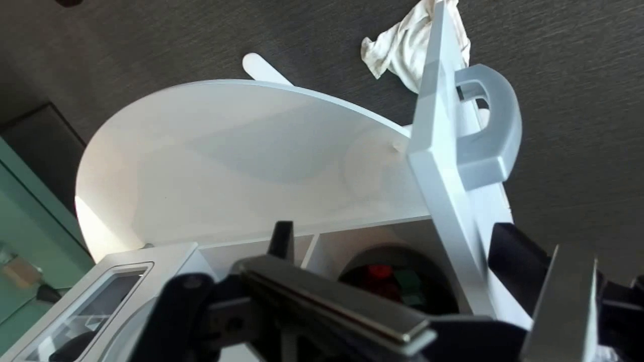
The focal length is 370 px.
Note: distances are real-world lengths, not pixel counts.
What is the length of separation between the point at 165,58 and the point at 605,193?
1.656 metres

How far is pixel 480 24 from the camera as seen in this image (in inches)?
41.85

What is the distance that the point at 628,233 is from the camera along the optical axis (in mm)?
1310

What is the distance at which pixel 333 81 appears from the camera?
1285 mm

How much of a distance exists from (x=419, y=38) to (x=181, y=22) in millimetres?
837

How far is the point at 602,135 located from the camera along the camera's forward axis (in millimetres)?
1146

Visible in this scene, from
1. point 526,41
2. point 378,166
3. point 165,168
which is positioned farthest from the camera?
point 526,41

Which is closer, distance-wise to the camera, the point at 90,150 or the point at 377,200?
the point at 377,200

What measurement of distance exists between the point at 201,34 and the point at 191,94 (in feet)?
2.944

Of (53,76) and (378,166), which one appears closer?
(378,166)

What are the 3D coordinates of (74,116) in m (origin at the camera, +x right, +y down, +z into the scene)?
(-1.185, -0.317, 1.756)

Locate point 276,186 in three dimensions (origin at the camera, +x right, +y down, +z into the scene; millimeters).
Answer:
(-79, 6, 614)

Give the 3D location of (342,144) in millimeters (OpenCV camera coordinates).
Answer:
(28, -57, 540)

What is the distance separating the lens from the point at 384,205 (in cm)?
57.4

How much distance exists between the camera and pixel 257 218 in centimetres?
67.1

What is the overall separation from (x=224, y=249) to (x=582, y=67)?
1098mm

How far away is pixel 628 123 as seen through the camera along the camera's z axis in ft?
3.635

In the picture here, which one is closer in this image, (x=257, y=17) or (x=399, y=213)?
(x=399, y=213)

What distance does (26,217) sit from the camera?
157.1cm

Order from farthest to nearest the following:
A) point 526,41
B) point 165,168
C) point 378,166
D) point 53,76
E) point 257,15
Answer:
point 53,76, point 257,15, point 526,41, point 165,168, point 378,166

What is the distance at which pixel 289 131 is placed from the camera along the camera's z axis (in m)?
0.551

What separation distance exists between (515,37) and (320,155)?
83.6 centimetres

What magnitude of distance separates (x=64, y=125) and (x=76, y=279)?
0.749 meters
